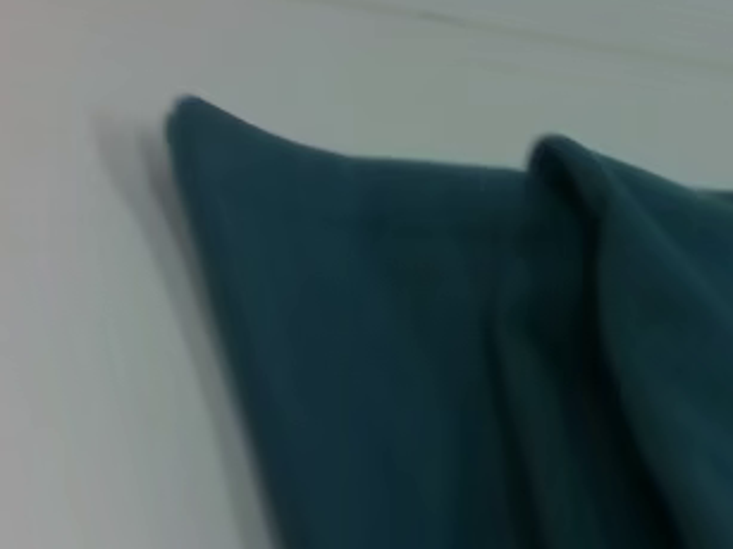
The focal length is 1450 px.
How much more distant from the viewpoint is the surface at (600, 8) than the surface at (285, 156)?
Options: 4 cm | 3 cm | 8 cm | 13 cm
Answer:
13 cm
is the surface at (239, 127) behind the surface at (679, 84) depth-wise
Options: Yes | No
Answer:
No
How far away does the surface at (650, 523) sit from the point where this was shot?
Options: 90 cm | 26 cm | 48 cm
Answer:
26 cm
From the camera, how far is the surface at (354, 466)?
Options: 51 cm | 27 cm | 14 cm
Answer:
27 cm
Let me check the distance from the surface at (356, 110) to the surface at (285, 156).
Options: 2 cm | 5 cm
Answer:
5 cm
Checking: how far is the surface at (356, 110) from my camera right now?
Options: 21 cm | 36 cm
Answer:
36 cm
